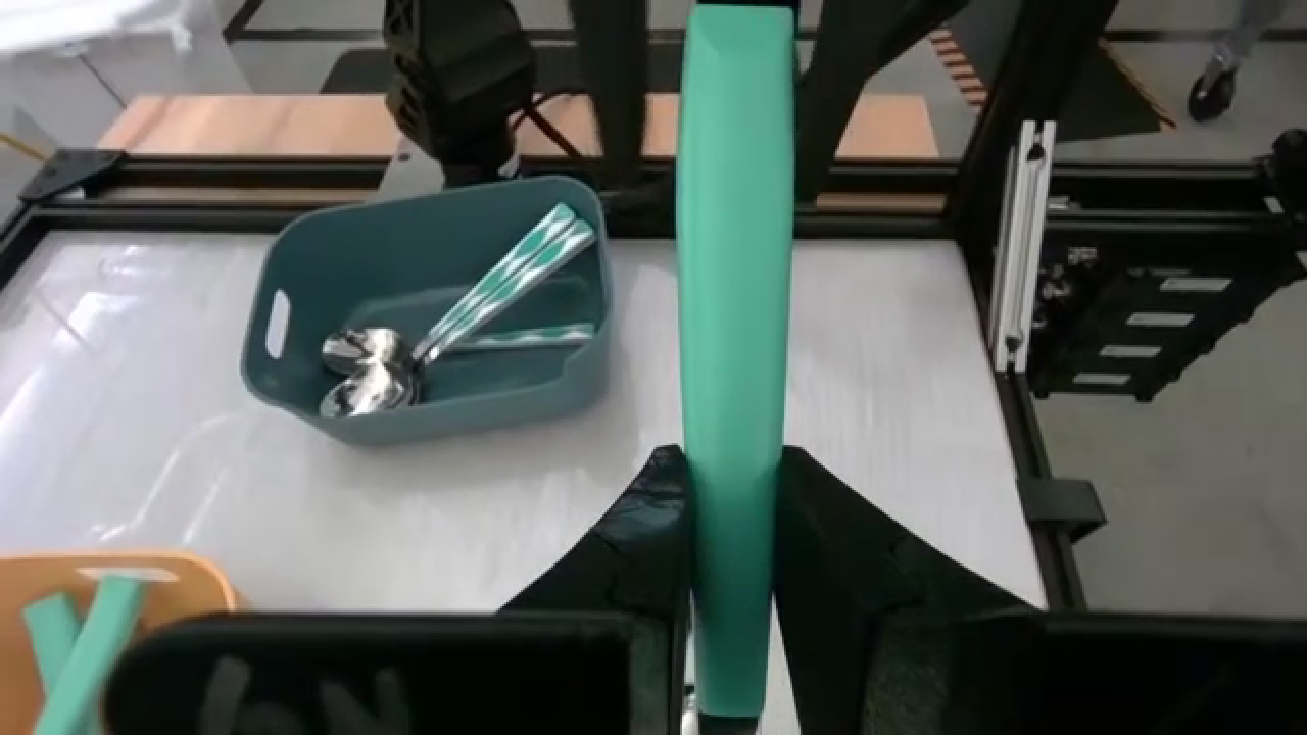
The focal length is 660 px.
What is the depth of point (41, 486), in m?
0.409
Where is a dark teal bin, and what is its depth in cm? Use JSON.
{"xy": [374, 264], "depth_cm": 44.8}
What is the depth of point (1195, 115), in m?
1.876
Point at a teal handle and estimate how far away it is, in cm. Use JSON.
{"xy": [501, 339], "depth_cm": 43.5}
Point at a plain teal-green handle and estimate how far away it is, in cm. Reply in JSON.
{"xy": [738, 78], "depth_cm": 9.0}
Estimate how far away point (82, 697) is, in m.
0.289
